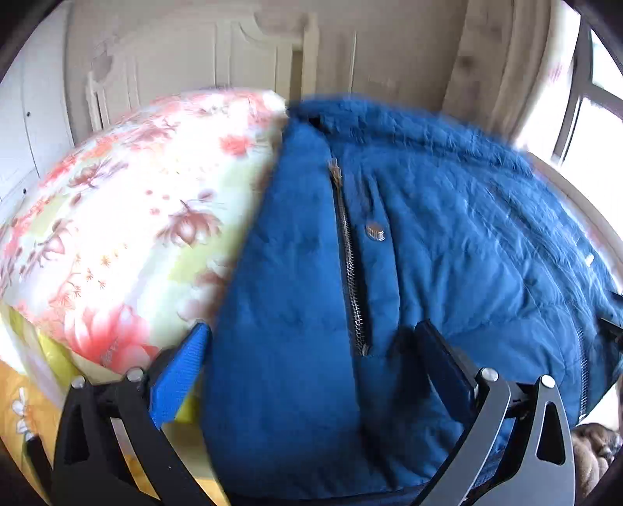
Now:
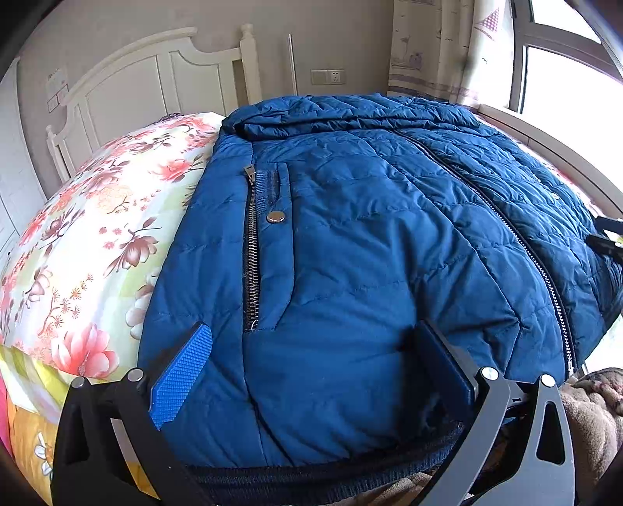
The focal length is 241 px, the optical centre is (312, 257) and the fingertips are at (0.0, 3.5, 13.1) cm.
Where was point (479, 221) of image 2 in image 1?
[541, 280]
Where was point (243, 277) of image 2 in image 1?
[344, 291]
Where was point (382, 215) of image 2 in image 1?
[473, 256]
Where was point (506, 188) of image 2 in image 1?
[556, 251]
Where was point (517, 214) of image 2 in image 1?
[563, 279]
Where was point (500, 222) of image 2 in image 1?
[554, 283]
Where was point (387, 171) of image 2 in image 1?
[468, 211]
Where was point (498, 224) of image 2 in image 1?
[553, 285]
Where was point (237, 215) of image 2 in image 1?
[329, 216]
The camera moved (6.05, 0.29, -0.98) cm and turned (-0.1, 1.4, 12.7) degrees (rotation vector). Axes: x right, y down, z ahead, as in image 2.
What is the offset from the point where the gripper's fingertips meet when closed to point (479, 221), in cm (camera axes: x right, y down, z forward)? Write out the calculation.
Match in image 1: (541, 280)
Lens distortion: too large to triangulate
Estimated depth ≈ 14.2 cm
Right of the camera ≈ 12.1 cm
Down from the camera ≈ -2.6 cm
Offset = (right, down, depth) - fingertips = (12.1, -2.6, 14.2) - (0.0, 3.5, 13.1) = (12.1, -6.1, 1.1) cm
If I closed now, would that point be between the fingertips? no
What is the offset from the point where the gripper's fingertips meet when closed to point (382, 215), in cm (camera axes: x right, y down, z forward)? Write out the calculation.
Match in image 1: (473, 256)
Lens distortion: too large to triangulate
Estimated depth ≈ 15.7 cm
Right of the camera ≈ 4.8 cm
Down from the camera ≈ -2.9 cm
Offset = (right, down, depth) - fingertips = (4.8, -2.9, 15.7) - (0.0, 3.5, 13.1) = (4.8, -6.4, 2.6) cm
If I closed now, would that point be between the fingertips? no
